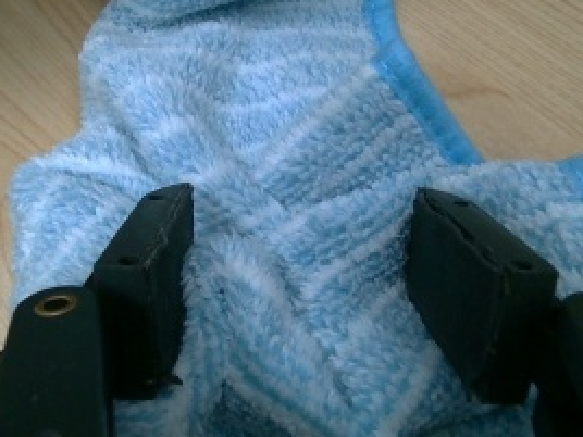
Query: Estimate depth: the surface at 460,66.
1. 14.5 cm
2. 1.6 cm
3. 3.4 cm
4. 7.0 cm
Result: 1. 14.5 cm
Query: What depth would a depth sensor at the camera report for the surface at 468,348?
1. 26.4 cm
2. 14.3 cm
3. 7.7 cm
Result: 3. 7.7 cm
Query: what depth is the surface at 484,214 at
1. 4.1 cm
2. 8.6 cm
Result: 2. 8.6 cm
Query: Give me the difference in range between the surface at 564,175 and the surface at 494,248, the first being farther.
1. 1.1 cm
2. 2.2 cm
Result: 2. 2.2 cm
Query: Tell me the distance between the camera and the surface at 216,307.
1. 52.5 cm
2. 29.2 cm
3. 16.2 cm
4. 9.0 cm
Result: 4. 9.0 cm
